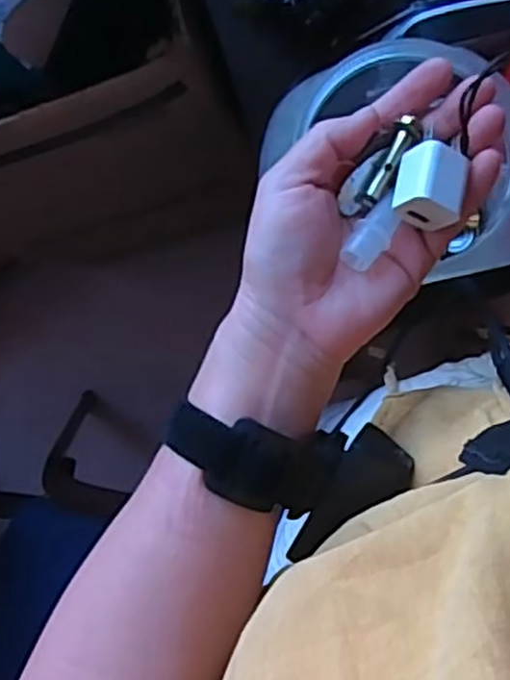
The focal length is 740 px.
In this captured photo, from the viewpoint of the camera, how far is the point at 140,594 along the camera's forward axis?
310 millimetres

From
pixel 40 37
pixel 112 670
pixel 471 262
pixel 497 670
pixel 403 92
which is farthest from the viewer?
pixel 40 37

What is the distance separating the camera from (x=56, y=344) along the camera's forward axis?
1332mm

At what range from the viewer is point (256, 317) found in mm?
326

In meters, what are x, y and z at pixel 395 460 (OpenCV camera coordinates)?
(0.066, 0.056, 0.334)

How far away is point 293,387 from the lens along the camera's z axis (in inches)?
12.82

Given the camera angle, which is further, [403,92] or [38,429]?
[38,429]

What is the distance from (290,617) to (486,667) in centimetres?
8.0

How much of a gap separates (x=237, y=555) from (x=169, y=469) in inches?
1.84

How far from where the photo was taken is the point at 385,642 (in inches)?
8.30

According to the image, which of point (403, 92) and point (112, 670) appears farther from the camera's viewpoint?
point (403, 92)

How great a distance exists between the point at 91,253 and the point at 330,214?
3.318ft

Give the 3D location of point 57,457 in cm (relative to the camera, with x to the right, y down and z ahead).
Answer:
(-25.0, 15.4, 99.3)

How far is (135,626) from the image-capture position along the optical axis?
0.31 meters

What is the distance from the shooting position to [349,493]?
32.7 centimetres

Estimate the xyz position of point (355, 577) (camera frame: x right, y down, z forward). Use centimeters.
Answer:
(3.2, 7.5, 22.8)

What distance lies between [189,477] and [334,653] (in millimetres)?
117

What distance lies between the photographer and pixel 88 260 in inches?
50.93

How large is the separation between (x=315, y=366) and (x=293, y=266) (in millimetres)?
46

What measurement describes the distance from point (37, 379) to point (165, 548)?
1.08 meters

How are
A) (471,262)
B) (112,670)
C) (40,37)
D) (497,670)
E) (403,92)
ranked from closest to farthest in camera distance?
(497,670) → (112,670) → (403,92) → (471,262) → (40,37)

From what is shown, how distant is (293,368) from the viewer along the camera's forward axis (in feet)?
1.06
